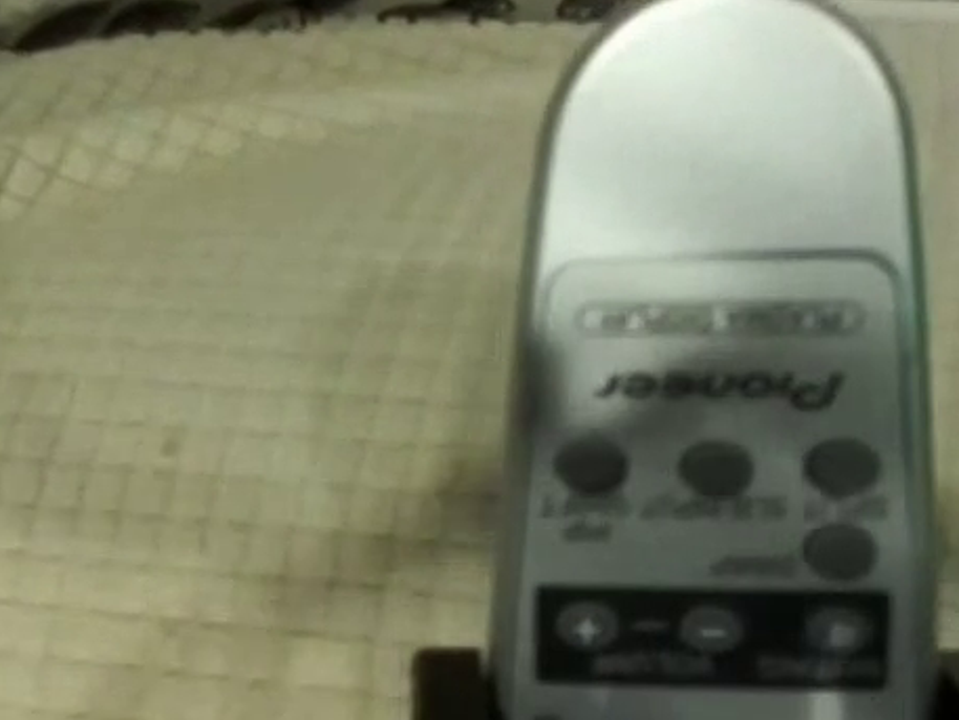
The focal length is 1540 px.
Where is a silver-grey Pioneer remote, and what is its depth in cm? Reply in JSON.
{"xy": [712, 565], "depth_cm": 15.1}
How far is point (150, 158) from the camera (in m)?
0.257
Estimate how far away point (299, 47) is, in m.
0.289
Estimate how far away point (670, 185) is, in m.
0.147
